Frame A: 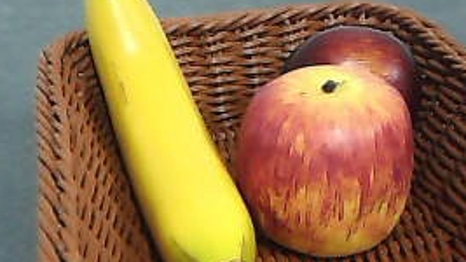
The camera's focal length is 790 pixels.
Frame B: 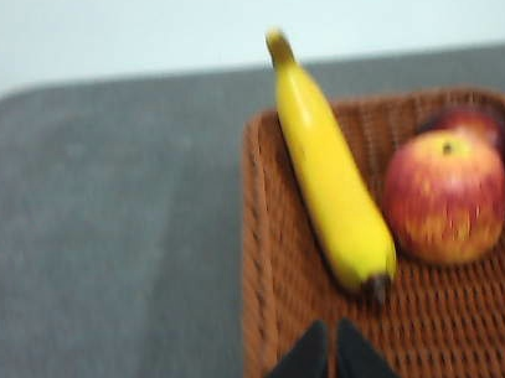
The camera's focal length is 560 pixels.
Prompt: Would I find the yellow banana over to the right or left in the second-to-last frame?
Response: left

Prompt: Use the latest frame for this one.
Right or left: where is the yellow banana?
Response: right

